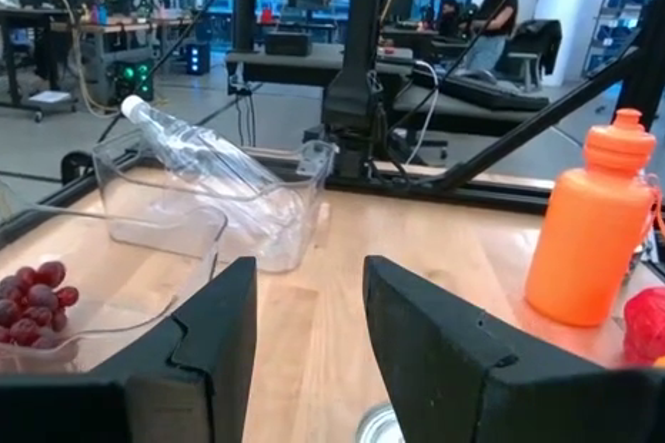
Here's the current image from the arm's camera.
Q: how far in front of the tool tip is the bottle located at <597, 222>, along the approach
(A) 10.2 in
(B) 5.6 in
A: (A) 10.2 in
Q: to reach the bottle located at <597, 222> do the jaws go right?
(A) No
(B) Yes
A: (B) Yes
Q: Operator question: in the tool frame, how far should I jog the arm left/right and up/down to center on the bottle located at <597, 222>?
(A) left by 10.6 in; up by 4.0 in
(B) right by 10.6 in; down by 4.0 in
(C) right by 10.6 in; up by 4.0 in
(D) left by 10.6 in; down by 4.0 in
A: (B) right by 10.6 in; down by 4.0 in
